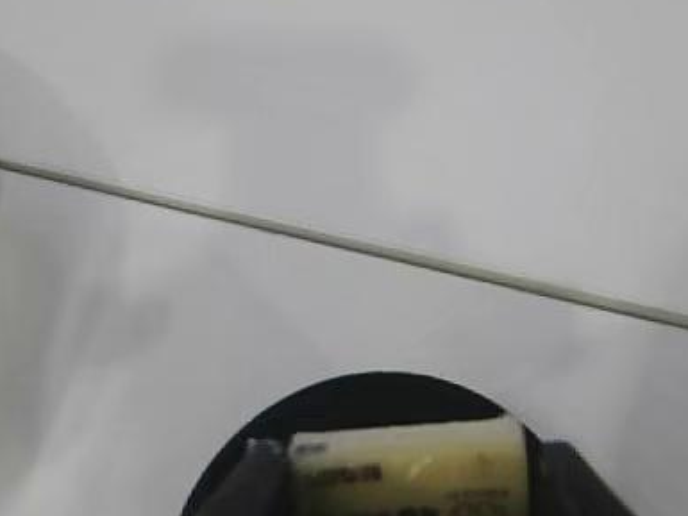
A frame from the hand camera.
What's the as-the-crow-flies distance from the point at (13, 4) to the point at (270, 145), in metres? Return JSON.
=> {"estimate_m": 0.128}
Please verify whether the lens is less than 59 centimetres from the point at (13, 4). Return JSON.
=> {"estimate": true}
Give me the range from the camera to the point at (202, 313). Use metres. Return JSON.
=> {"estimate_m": 0.305}
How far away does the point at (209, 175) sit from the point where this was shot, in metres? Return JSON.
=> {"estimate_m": 0.330}
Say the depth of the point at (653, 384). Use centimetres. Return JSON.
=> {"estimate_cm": 27.9}
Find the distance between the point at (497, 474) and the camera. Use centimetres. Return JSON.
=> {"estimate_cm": 11.0}
